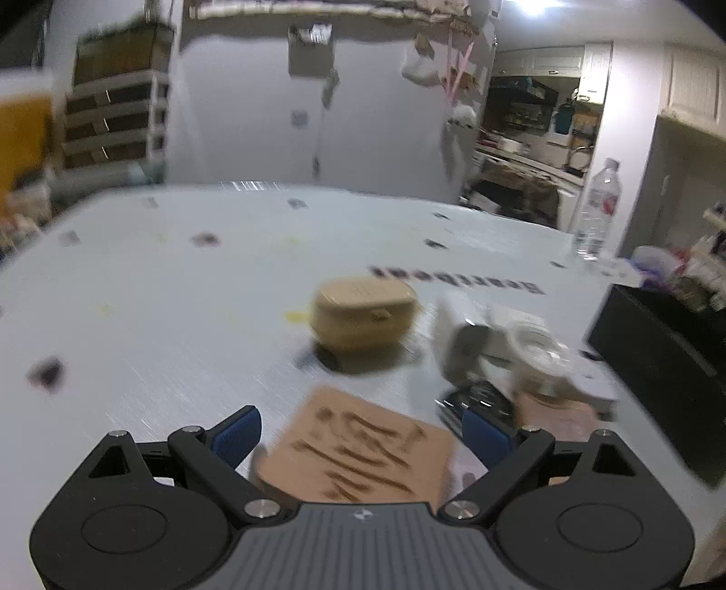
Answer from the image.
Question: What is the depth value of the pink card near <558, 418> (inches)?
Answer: About 7.0 in.

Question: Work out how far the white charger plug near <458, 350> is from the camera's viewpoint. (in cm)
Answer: About 21.1 cm.

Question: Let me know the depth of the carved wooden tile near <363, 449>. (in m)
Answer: About 0.142 m.

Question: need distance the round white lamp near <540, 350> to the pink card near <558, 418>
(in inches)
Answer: About 2.0 in.

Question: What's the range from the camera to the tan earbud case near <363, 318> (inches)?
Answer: About 8.2 in.

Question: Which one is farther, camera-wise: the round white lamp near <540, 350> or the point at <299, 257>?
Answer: The point at <299, 257>.

